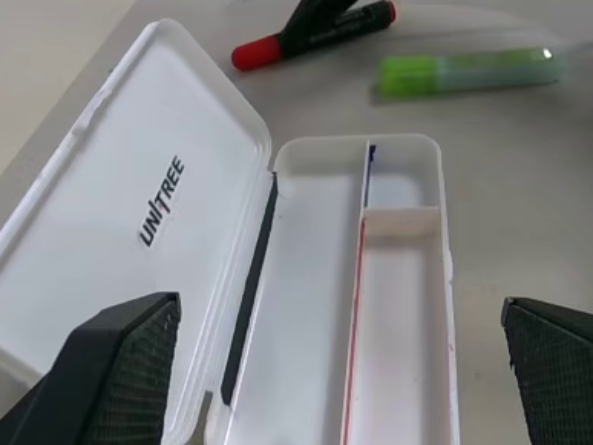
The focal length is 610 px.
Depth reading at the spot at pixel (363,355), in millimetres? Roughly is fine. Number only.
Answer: 226
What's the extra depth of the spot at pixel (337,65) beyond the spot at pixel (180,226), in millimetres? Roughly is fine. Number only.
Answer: 169
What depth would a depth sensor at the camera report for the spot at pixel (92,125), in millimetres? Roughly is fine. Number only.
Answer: 202
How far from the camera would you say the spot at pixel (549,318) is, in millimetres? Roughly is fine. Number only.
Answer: 86
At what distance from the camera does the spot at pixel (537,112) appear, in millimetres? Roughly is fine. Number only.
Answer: 329
